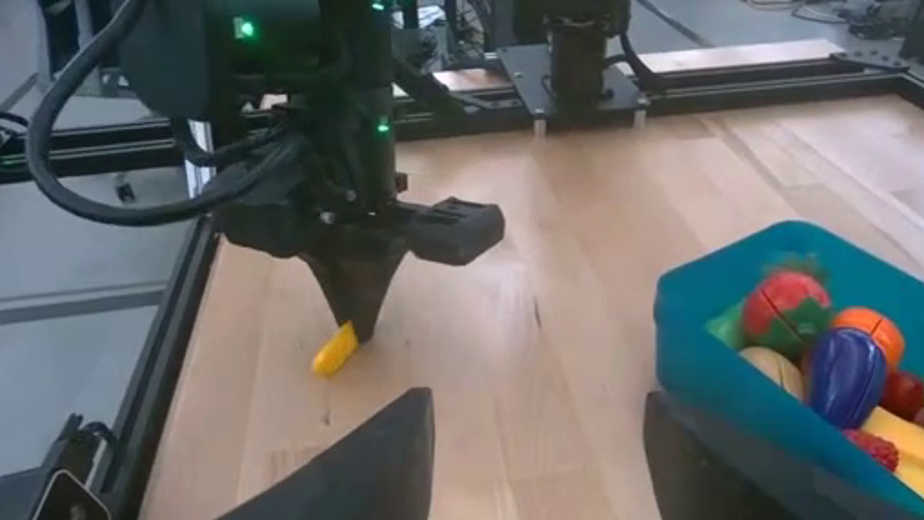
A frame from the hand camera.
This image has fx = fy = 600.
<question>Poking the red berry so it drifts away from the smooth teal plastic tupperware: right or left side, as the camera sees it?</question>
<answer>left</answer>
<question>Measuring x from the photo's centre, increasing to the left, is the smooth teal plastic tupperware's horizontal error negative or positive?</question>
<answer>negative</answer>
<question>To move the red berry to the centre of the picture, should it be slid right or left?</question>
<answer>left</answer>
